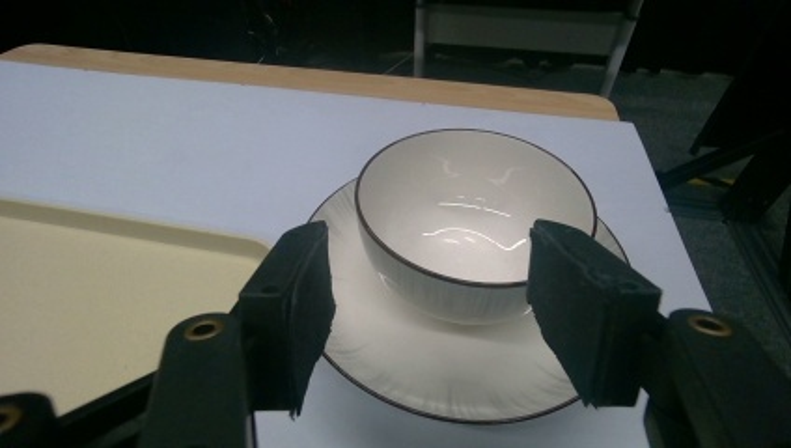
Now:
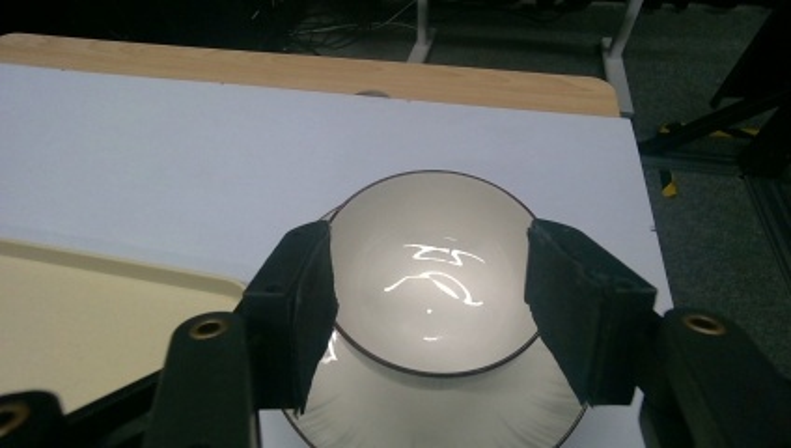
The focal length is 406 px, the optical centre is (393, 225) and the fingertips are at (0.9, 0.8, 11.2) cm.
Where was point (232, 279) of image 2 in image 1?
[251, 235]
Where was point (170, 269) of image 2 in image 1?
[187, 227]
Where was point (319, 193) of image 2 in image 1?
[329, 171]
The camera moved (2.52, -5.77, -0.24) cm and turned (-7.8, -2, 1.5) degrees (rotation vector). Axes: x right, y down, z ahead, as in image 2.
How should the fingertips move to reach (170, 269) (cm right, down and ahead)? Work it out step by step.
Same point in image 1: (187, 227)
Lens distortion: small
With the camera's turn undone = (187, 227) rotated by (7.8, 2, -1.5) degrees = (202, 177)
Shift in y = 177 − 269 = -92 px
Pixels from centre = 177 − 225 = -48 px
Depth = (focal length × move down − pixels from centre × move ahead) ÷ shift = (406 × (-5.77) − (-48) × (-0.24)) ÷ (-92) = (-2342.62 − 11.52) ÷ (-92) = -2354.14 ÷ (-92) = 25.6 cm
Right of the camera = (x − centre x) × depth ÷ focal length = (170 − 393) × 25.6 ÷ 406 = -14.1 cm
Down from the camera = (y − centre y) × depth ÷ focal length = (269 − 225) × 25.6 ÷ 406 = 2.8 cm
Offset = (right, down, depth) − fingertips = (-14.1, 2.8, 25.6) − (0.9, 0.8, 11.2) = (-15.0, 2.0, 14.4) cm
Between the fingers? no
